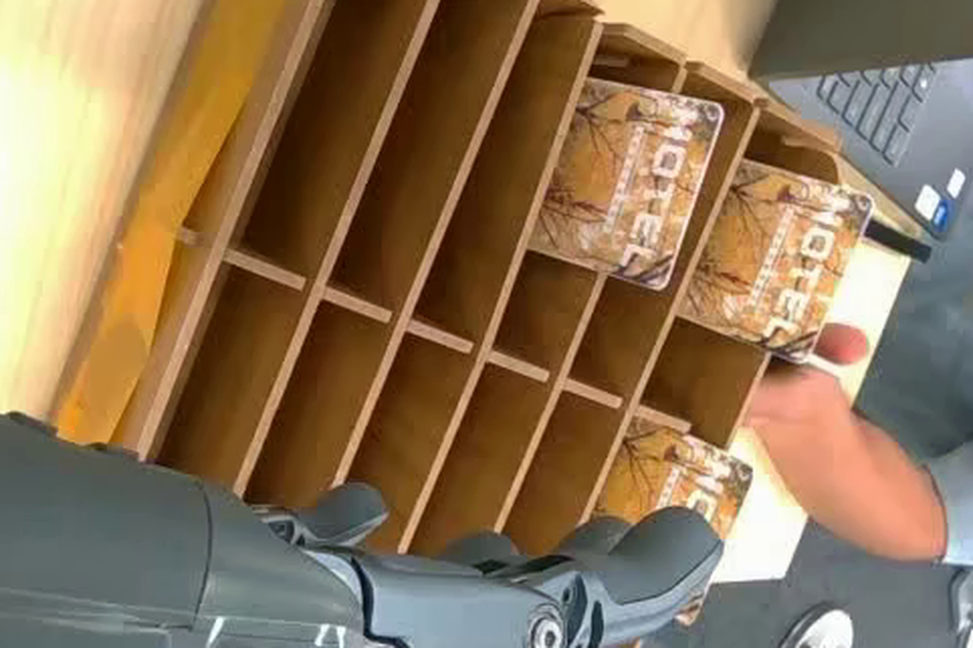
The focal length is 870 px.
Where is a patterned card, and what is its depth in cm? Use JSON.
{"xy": [642, 132], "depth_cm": 24.4}
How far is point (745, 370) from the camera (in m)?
0.266
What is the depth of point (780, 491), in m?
0.564
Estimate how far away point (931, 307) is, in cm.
68.1
